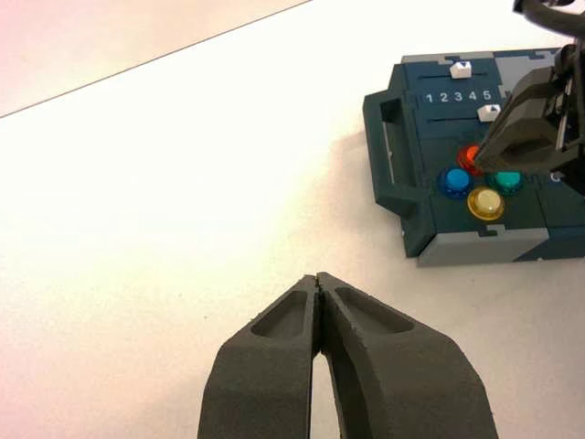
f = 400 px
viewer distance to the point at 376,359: 78 millimeters.
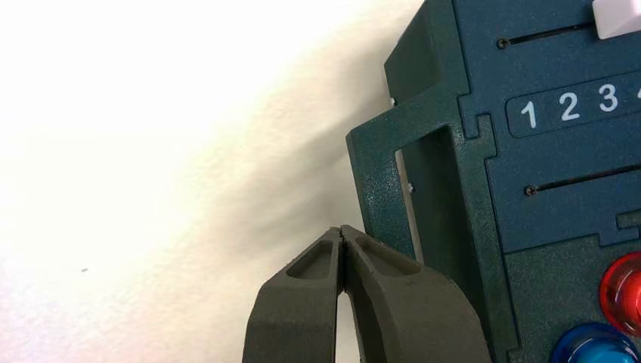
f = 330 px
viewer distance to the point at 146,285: 211 millimeters.
